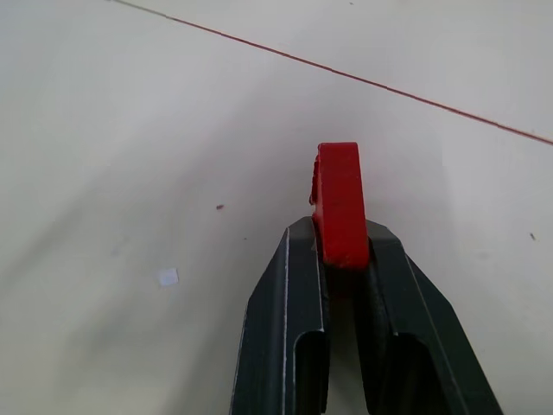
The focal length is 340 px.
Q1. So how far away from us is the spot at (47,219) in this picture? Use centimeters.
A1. about 11.3 cm

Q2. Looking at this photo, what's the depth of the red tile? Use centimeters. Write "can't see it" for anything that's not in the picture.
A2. about 7.6 cm

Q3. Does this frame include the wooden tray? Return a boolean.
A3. false

